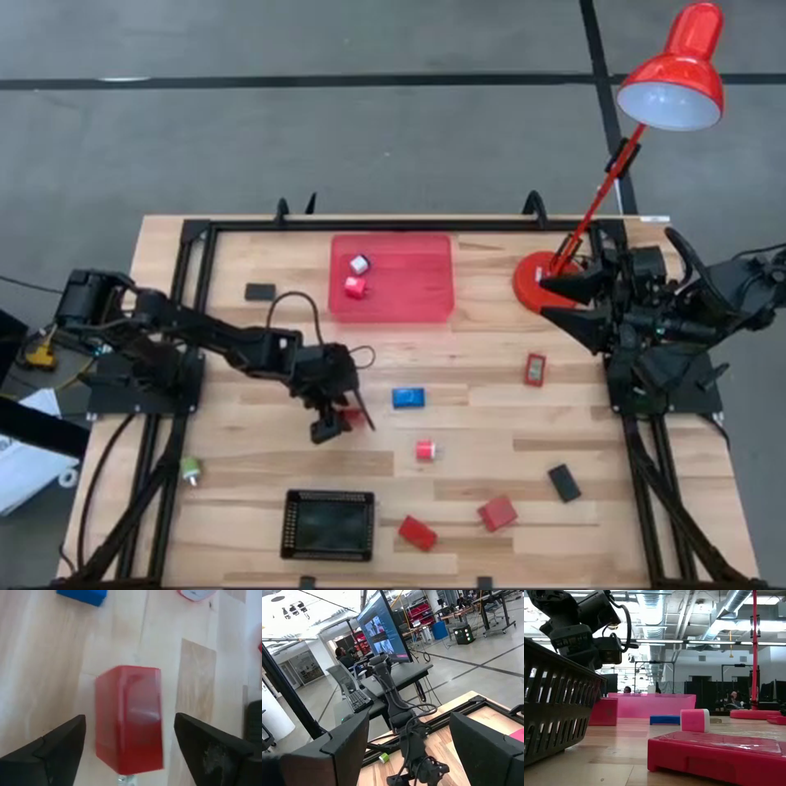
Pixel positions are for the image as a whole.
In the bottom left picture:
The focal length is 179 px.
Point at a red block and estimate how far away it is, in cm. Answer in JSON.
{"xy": [128, 719], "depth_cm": 9.1}
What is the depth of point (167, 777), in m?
0.154
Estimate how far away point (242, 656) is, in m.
0.210
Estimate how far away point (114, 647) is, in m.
0.144
